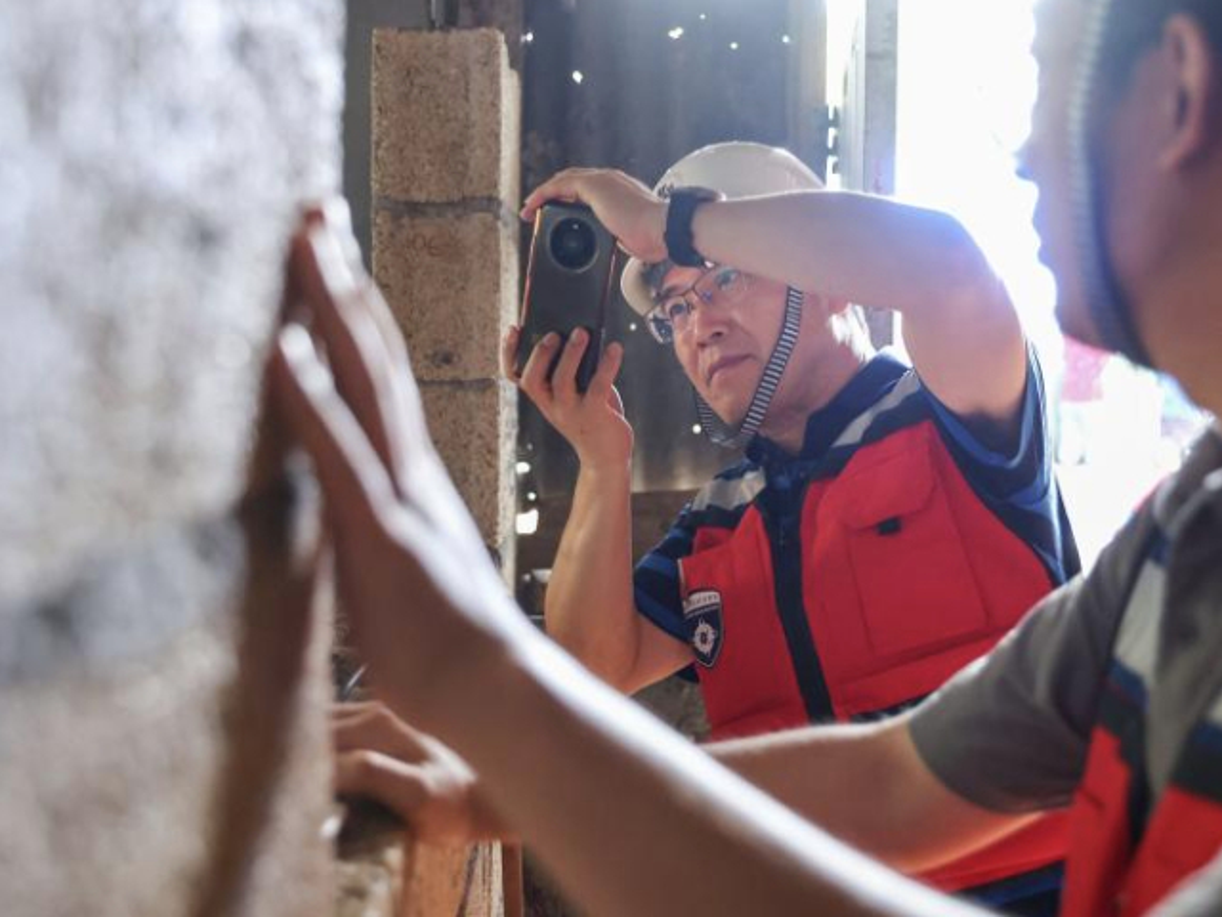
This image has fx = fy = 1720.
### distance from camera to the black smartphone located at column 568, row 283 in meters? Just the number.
1.58

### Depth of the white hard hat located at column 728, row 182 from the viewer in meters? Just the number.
1.95

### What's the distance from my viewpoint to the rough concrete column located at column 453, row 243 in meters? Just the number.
1.77

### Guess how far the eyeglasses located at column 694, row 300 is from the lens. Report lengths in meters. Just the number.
1.74

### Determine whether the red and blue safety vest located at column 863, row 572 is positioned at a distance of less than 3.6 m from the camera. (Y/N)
Y

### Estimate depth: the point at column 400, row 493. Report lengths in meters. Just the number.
0.88

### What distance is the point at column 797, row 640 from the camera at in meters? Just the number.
1.60

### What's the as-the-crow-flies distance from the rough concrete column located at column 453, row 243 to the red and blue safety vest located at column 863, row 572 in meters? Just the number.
0.55

